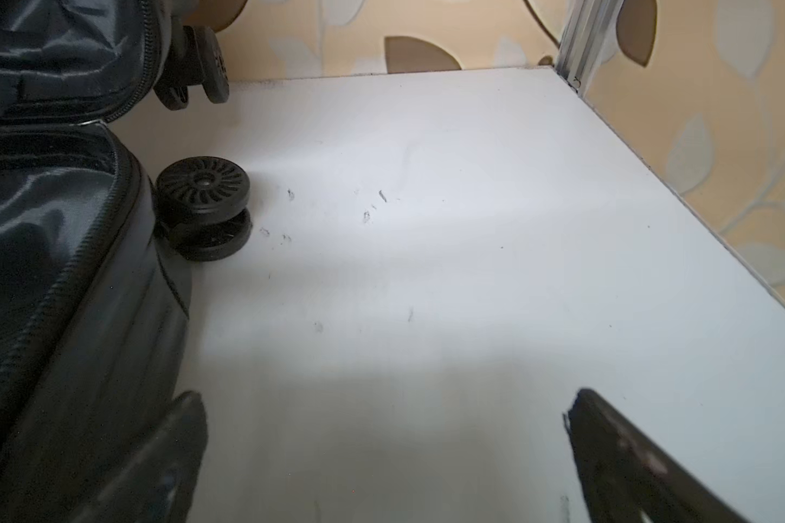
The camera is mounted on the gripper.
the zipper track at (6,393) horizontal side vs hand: left
